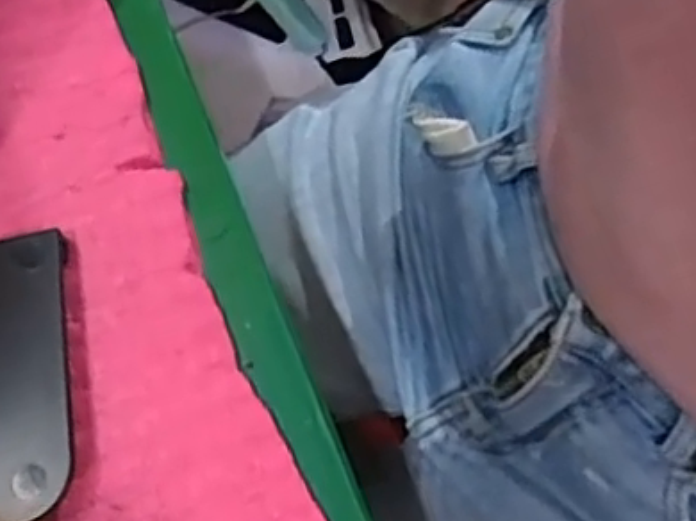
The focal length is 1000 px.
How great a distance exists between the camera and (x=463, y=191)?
0.450 meters

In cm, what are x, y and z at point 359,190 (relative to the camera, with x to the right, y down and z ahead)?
(0.5, -3.7, 51.9)

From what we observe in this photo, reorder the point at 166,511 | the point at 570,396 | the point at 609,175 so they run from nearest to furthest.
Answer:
1. the point at 166,511
2. the point at 609,175
3. the point at 570,396

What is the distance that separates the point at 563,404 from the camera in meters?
0.420

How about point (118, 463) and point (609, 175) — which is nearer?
point (118, 463)

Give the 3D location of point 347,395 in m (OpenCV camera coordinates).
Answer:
(-0.002, 0.073, 0.564)

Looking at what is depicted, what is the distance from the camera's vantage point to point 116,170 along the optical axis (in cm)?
27.3

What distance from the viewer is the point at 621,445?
1.380 ft

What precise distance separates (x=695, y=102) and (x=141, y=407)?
174mm

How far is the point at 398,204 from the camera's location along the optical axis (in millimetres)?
504

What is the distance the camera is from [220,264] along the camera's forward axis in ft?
0.919

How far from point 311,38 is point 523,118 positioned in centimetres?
56.9

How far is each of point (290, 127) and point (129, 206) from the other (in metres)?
0.296

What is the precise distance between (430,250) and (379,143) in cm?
6.2

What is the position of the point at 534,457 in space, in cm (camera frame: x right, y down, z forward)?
(8.2, 8.8, 48.0)

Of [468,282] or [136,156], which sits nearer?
[136,156]

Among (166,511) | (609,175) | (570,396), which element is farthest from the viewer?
(570,396)

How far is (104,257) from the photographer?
0.268 m

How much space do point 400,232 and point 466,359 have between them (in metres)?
0.068

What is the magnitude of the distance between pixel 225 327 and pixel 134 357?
0.025 metres

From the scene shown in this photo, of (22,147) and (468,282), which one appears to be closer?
(22,147)

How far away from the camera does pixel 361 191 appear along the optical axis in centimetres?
51.5

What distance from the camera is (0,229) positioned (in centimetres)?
26.6
